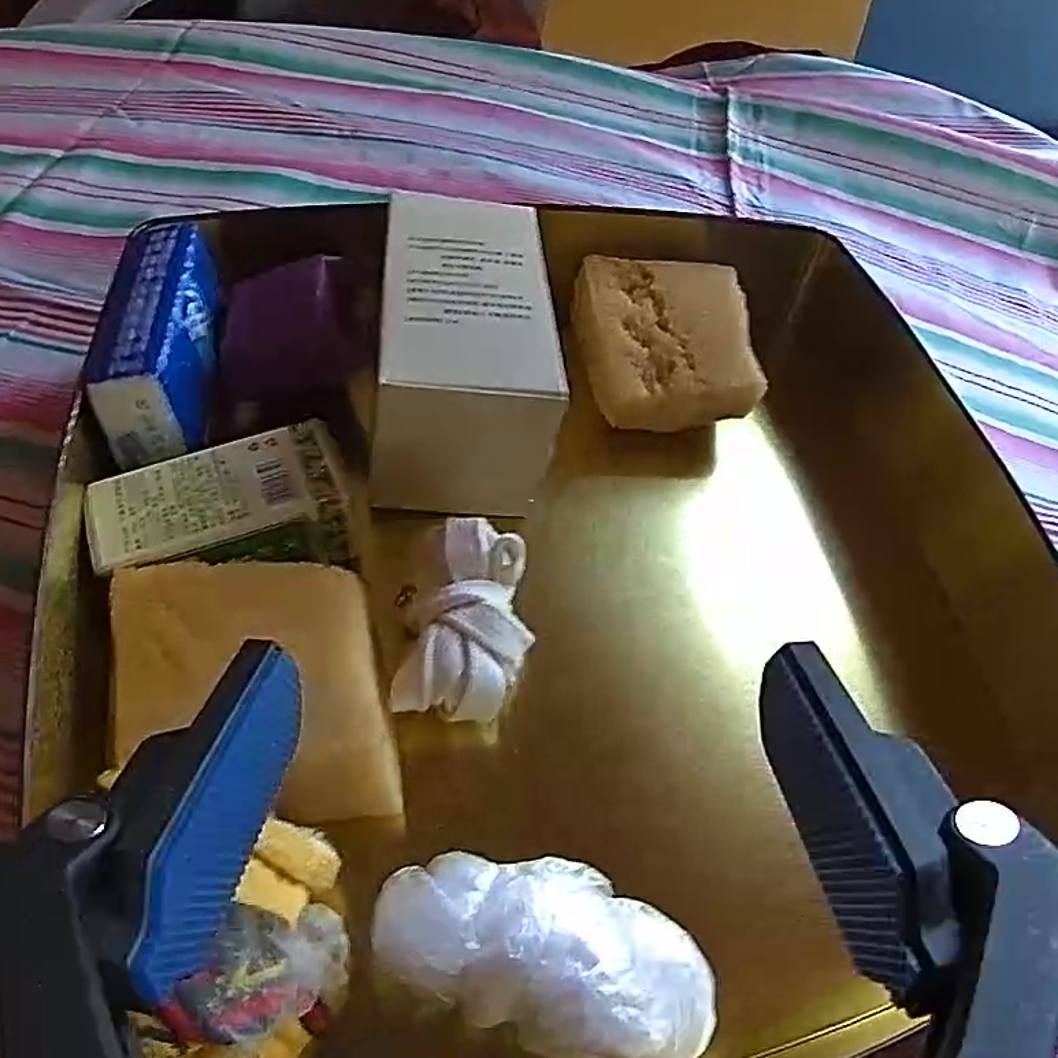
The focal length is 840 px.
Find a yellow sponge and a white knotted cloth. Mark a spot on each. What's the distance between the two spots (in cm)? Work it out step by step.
Yellow sponge: at (314, 634), depth ≈ 18.8 cm
White knotted cloth: at (471, 635), depth ≈ 20.3 cm
Gap in the image plane ≈ 3.6 cm
Depth gap = 20.3 - 18.8 = 1.5 cm
Distance = √(gap in the image plane² + depth gap²) = √(3.6² + 1.5²) = 3.9 cm
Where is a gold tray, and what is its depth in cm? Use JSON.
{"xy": [820, 565], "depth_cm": 27.6}
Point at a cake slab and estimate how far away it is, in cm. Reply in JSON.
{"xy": [664, 340], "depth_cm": 28.7}
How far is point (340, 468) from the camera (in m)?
0.224
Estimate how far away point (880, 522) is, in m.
0.293
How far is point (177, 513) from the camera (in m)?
0.208
